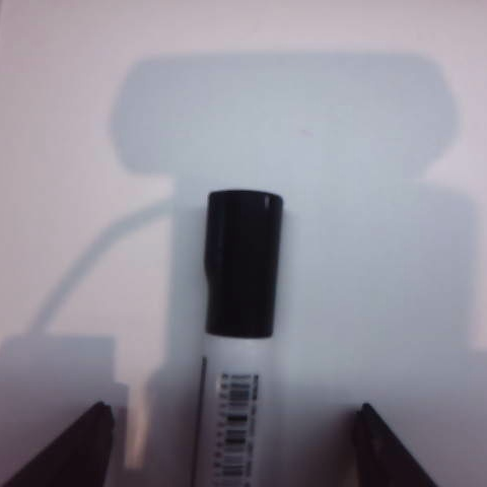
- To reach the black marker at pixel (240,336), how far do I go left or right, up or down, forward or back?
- Right by 0.0 inches / up by 0.6 inches / forward by 0.4 inches
